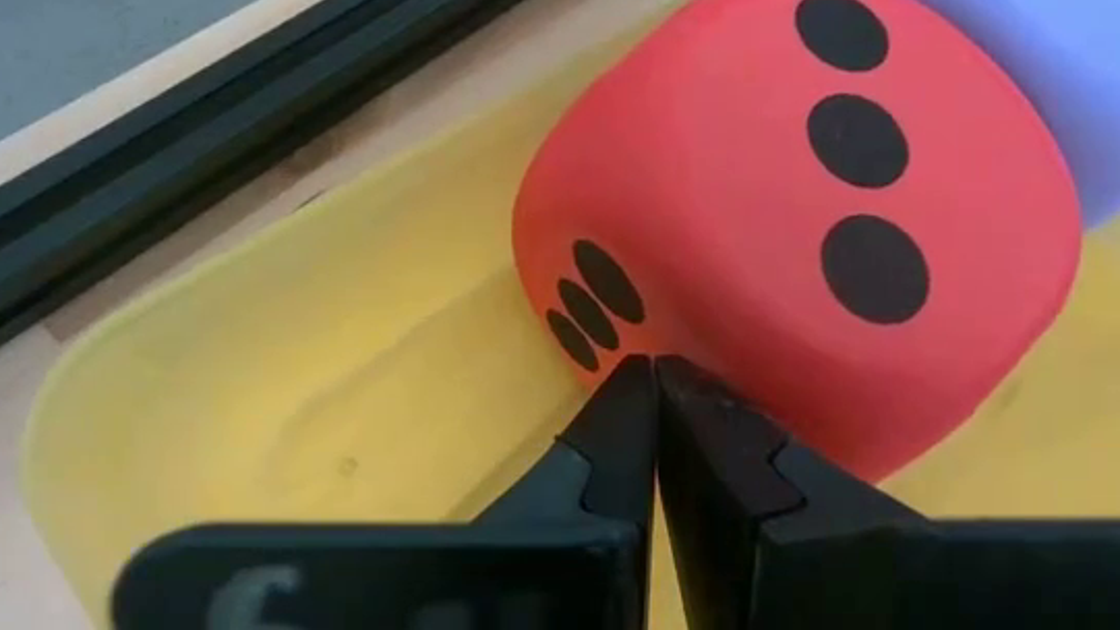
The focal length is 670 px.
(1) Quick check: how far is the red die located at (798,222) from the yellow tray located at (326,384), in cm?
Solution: approximately 11.5cm
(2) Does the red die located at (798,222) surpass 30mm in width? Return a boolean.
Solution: true
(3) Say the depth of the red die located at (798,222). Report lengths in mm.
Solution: approximately 95mm
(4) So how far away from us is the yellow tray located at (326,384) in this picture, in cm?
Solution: approximately 15.5cm
